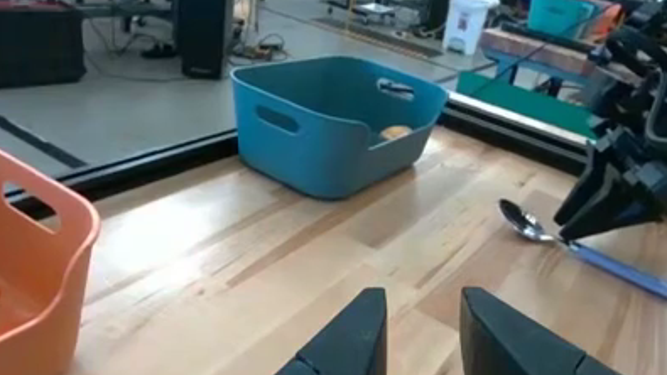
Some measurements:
From the camera, how far is the surface at (134, 303)?
A: 0.53 m
B: 0.32 m
B
Is it the case that the surface at (186, 168) lies farther from the camera than the surface at (563, 81)?
A: Yes
B: No
B
The surface at (230, 171) — depth?
A: 0.25 m
B: 0.50 m
B
Does the camera see the surface at (119, 107) from a shorter distance than the surface at (554, 65)?
A: No
B: Yes
A
Would you say the surface at (255, 97) lies more than 0.7 m from where the camera is?
A: Yes
B: No
B
